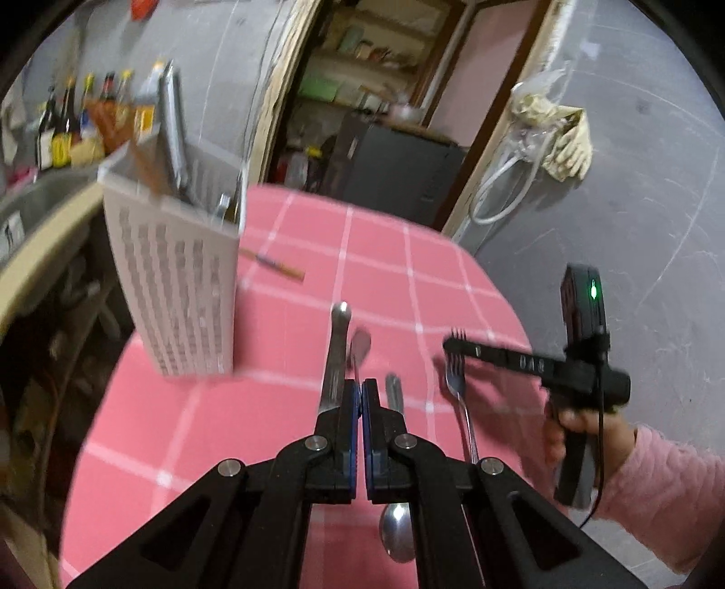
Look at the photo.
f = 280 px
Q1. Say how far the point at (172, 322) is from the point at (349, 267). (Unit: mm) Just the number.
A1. 252

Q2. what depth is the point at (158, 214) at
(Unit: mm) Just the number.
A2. 94

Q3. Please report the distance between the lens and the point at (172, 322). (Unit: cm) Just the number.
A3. 14.5

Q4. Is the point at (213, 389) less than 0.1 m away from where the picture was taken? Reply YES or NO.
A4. NO

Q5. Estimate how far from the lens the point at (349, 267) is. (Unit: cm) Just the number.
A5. 36.5

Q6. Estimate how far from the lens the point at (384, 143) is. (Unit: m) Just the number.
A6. 0.995

